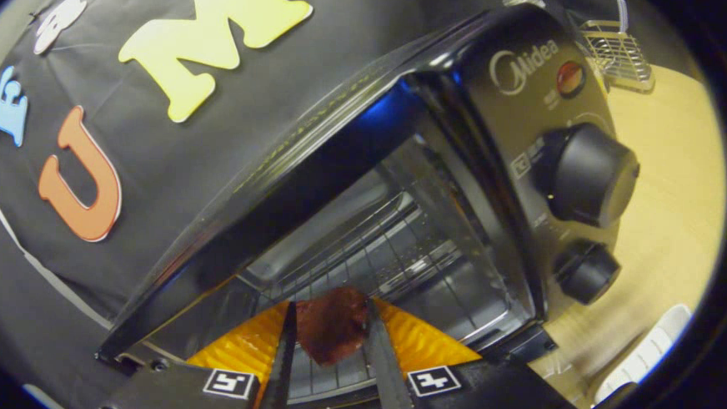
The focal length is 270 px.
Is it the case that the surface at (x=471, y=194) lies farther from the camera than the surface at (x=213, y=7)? no
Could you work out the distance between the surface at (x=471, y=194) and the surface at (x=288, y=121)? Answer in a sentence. The 3D distance between the surface at (x=471, y=194) and the surface at (x=288, y=121) comes to 16.5 inches.
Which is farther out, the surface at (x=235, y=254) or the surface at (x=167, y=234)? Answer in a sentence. Of the surface at (x=235, y=254) and the surface at (x=167, y=234), the one sitting further away is the surface at (x=167, y=234).
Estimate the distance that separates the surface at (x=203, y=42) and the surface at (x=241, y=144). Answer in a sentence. The segment joining the surface at (x=203, y=42) and the surface at (x=241, y=144) has a length of 9.8 inches.
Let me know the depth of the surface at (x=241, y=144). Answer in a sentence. In this image, the depth of the surface at (x=241, y=144) is roughly 16.9 inches.
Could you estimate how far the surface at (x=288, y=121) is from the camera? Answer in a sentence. The z-distance from the camera to the surface at (x=288, y=121) is 17.0 inches.
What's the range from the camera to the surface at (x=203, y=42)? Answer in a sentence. The distance between the camera and the surface at (x=203, y=42) comes out to 13.3 inches.
